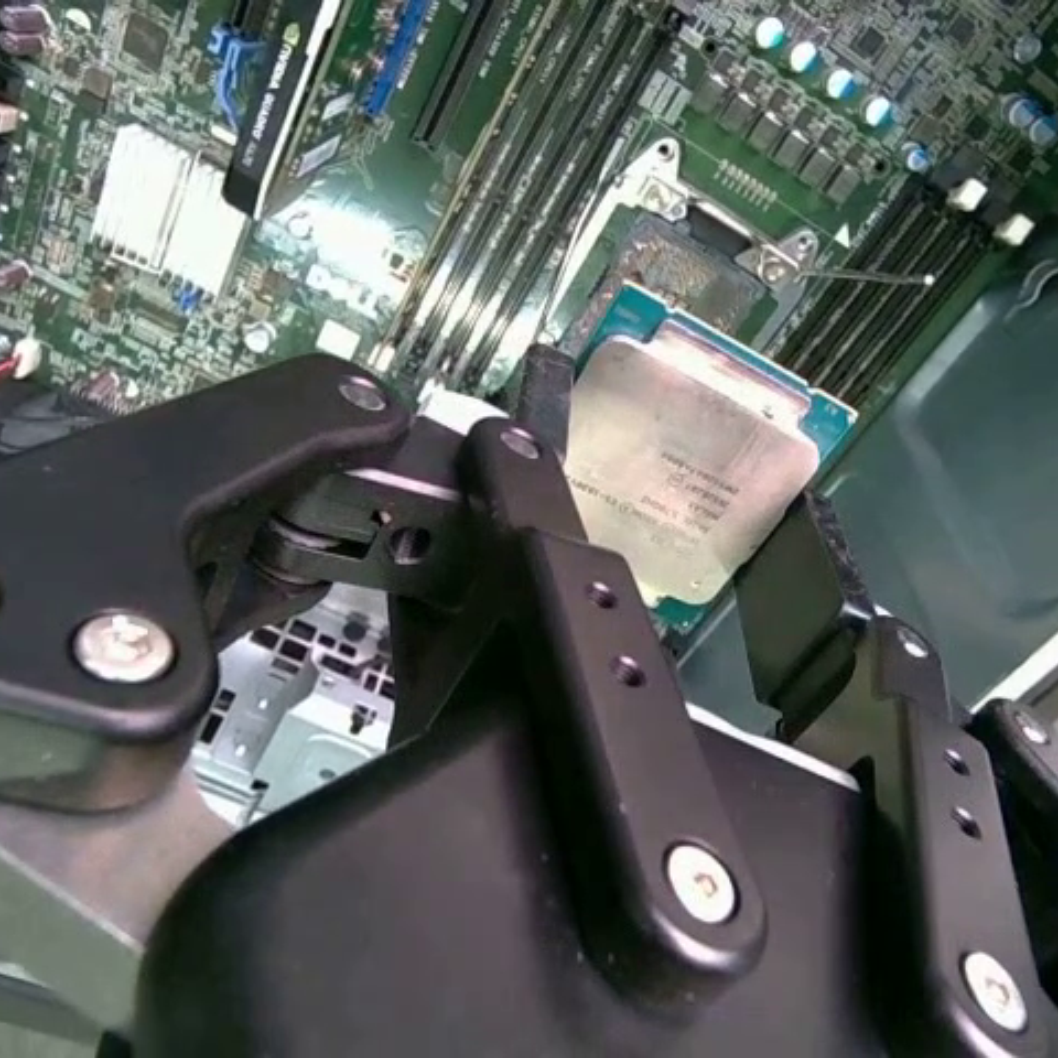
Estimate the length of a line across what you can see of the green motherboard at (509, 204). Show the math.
Real size ~ 35.3 cm
Opposite edges: (7, 204), (1056, 204)
Size in pixels = 1056 - 7 = 1049 px
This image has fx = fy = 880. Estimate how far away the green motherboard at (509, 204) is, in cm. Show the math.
Distance = focal length * real size / size in pixels = 880 * 35.3 / 1049 = 29.6 cm
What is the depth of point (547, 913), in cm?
6.5
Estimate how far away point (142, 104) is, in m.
0.275
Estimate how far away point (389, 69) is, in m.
0.265
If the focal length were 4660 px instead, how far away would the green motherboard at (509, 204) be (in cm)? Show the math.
Distance = focal length * real size / size in pixels = 4660 * 35.3 / 1049 = 156.8 cm
